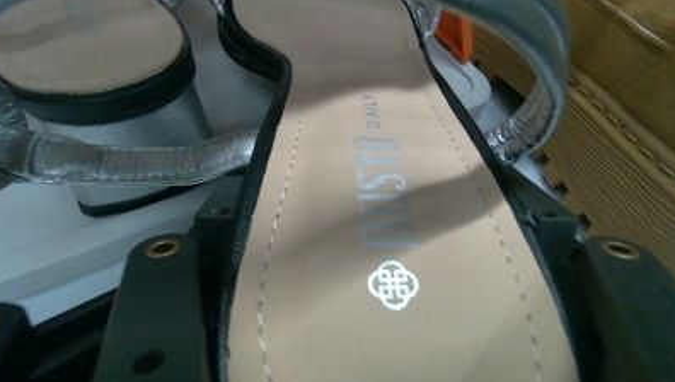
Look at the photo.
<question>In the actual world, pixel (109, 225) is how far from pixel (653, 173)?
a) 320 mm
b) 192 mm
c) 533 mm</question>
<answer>b)</answer>
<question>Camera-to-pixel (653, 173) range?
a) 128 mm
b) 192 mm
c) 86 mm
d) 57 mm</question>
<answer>a)</answer>
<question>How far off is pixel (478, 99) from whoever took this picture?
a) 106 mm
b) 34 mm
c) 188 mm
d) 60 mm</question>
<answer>c)</answer>
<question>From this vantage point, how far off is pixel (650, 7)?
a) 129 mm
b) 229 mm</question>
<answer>a)</answer>
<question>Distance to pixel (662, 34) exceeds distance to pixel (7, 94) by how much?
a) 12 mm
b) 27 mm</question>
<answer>b)</answer>
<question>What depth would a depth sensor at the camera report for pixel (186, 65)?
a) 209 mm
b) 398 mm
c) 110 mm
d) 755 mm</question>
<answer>c)</answer>
